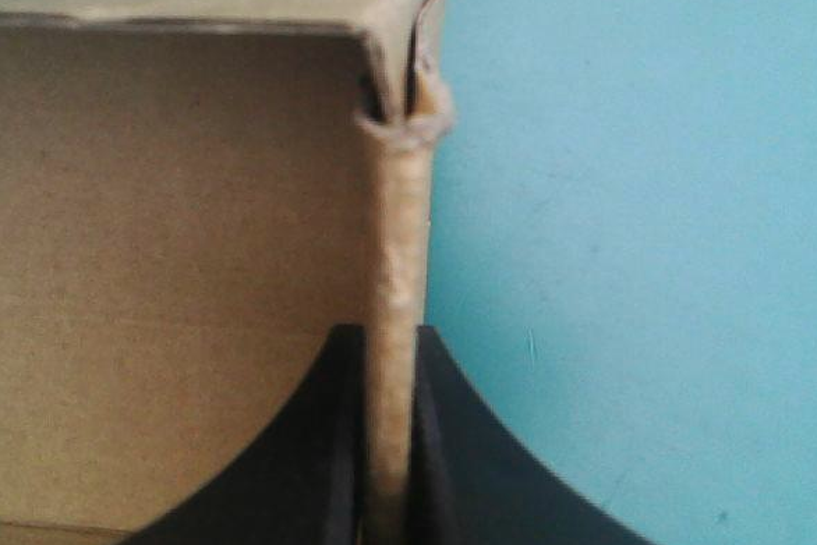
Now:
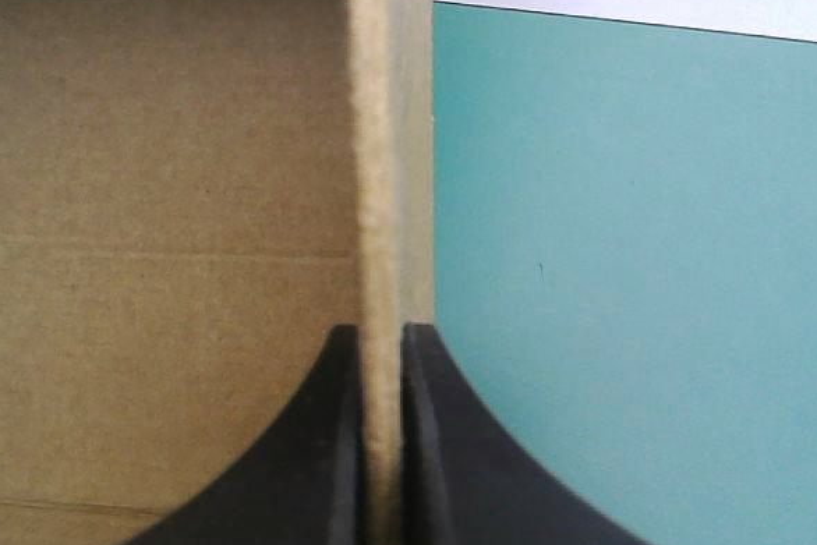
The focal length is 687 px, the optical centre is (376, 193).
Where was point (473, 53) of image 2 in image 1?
out of view
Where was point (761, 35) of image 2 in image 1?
out of view
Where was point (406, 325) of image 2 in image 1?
moved
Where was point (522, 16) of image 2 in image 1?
out of view
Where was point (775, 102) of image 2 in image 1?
out of view
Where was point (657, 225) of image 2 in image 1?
out of view
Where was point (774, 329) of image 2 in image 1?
out of view
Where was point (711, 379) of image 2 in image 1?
out of view
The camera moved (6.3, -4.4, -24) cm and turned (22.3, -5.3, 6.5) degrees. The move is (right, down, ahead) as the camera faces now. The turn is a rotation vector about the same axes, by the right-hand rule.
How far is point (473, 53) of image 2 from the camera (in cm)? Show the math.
Match in image 1: out of view, so can't triangulate
Depth by eye ≈ 55.5 cm
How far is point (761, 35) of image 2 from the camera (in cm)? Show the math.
Match in image 1: out of view, so can't triangulate
Depth by eye ≈ 50.5 cm
